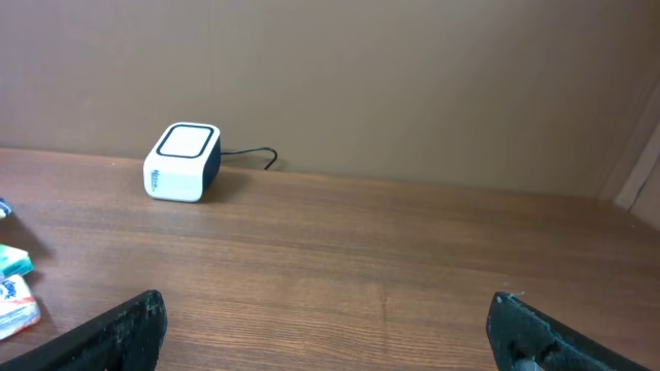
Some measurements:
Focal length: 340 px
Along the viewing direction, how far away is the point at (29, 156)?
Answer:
About 60.5 centimeters.
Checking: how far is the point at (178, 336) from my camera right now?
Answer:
About 29.2 centimeters.
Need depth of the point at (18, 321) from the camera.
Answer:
About 27.8 centimeters.
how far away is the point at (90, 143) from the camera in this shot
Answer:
About 64.2 centimeters.
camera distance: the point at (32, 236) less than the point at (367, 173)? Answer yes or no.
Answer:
Yes.
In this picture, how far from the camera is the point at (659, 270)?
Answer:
About 45.1 centimeters.
